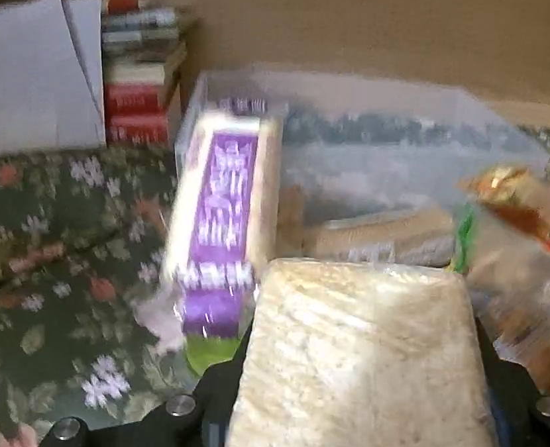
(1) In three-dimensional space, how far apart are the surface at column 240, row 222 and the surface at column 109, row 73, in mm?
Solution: 250 millimeters.
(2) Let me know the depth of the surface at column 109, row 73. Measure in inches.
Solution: 12.8 inches.
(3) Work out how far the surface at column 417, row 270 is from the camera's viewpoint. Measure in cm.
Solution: 10.4 centimeters.
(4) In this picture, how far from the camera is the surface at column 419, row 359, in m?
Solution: 0.082 meters.
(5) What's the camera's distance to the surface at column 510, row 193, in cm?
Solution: 20.1 centimeters.
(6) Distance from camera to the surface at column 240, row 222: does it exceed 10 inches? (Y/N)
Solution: N.
